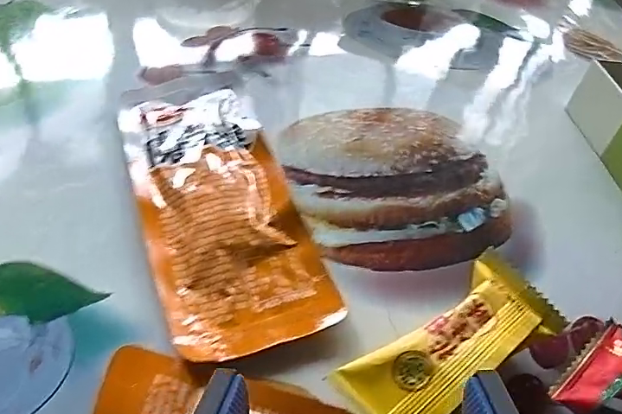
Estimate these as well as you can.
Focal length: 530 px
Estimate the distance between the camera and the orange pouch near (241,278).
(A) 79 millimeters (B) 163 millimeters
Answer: B
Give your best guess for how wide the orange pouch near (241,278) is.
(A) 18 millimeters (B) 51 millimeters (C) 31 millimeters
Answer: B
